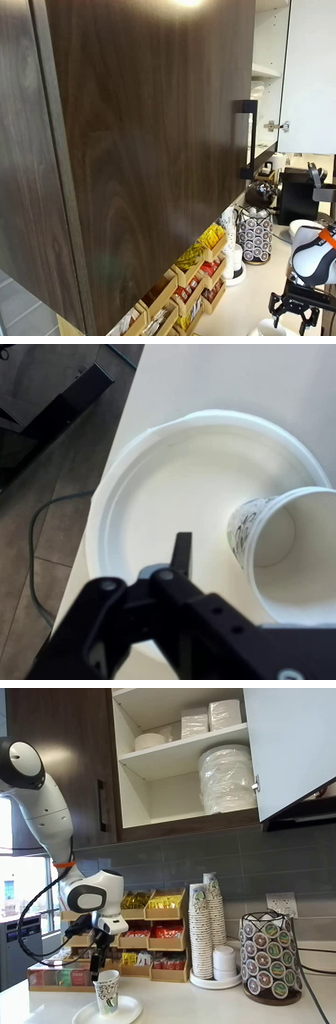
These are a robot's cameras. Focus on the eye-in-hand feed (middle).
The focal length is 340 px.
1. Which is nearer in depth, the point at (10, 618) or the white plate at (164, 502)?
The white plate at (164, 502)
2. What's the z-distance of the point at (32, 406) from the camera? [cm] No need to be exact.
111 cm
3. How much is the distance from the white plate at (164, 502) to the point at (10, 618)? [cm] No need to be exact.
108 cm
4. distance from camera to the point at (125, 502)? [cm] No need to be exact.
30 cm
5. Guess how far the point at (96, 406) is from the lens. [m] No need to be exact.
1.11 m
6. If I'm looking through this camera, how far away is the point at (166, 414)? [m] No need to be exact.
0.30 m
